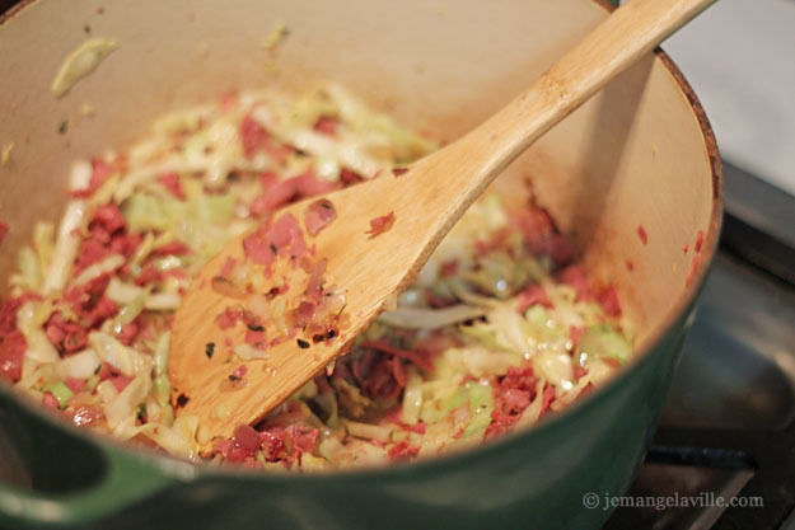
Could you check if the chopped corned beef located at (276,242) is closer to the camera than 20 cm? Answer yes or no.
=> No
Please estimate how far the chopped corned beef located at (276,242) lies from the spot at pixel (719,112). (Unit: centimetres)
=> 15.4 cm
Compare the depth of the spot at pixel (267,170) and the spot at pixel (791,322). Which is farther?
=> The spot at pixel (267,170)
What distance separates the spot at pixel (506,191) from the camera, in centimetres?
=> 40.0 cm
